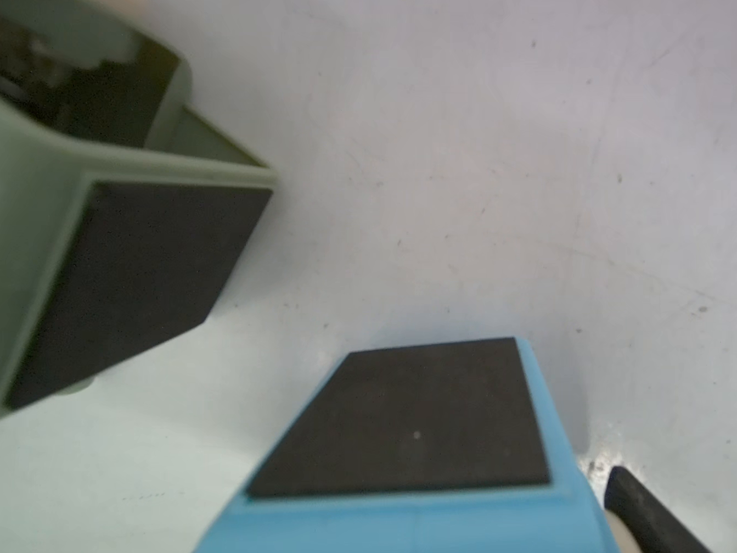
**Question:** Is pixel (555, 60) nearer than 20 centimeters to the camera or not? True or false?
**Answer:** true

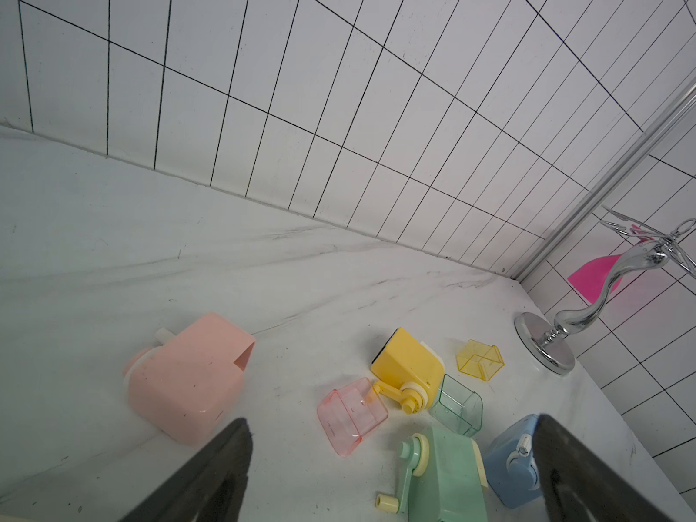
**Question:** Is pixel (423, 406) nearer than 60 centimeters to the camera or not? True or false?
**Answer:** true

